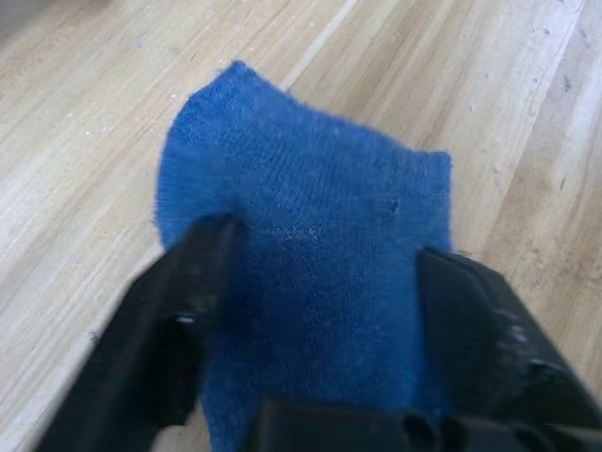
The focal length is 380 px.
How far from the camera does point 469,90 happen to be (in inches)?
5.39

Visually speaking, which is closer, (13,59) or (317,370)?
(317,370)

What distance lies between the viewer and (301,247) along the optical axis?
96mm

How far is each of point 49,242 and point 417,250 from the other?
10.9cm

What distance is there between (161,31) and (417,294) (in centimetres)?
13.6

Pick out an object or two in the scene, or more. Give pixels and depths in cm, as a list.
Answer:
- blue sock (313, 253): 9.5 cm

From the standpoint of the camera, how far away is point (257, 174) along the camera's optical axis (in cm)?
10.1

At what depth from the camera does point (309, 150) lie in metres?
0.102

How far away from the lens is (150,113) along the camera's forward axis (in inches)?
5.30

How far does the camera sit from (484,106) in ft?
0.442

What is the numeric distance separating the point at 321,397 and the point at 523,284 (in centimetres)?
7.2

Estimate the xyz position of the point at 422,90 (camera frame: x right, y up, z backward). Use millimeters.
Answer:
(43, 49, -138)

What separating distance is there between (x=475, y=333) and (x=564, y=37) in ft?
0.439

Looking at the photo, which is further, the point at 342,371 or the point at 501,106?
the point at 501,106

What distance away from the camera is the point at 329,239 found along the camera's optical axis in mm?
96

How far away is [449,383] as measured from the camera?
0.259 feet

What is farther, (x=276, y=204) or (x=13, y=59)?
(x=13, y=59)

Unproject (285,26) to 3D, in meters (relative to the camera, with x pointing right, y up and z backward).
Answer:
(-0.006, 0.078, -0.149)
